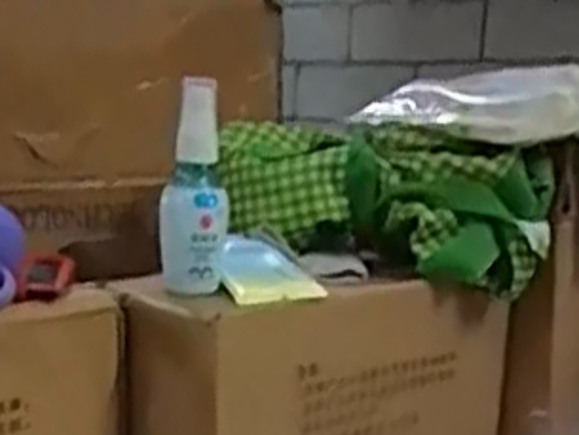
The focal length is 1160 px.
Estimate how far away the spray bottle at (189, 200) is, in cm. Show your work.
Edge pixels: (194, 77), (194, 296)
Physical span ≈ 12.5 cm
Span in pixels = 296 - 77 = 219 px
Distance from the camera = focal length * physical span / span in pixels = 1160 * 12.5 / 219 = 66.2 cm
